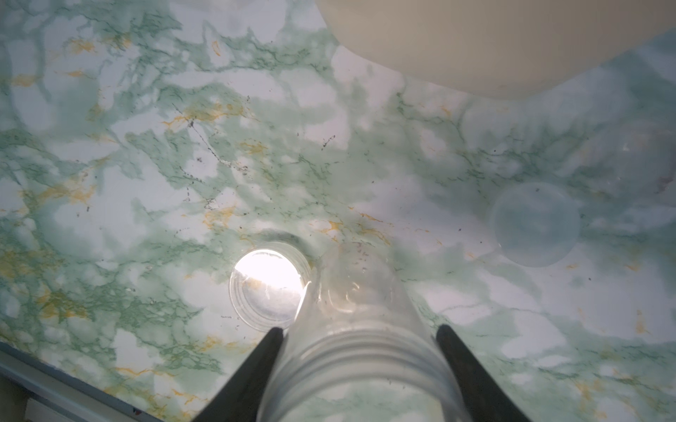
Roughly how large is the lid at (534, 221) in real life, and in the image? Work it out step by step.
True span ≈ 5.9 cm
Edge pixels: (534, 183), (536, 267)
Apparent span = sqrt((536 - 534)^2 + (267 - 183)^2) = 84 px
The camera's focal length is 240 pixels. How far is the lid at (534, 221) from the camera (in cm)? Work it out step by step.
Distance = focal length * true span / apparent span = 240 * 5.9 / 84 = 16.9 cm
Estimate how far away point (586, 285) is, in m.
0.18
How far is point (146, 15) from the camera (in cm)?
20.0
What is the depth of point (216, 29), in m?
0.20
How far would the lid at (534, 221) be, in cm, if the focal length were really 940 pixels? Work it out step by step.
Distance = focal length * true span / apparent span = 940 * 5.9 / 84 = 66.0 cm
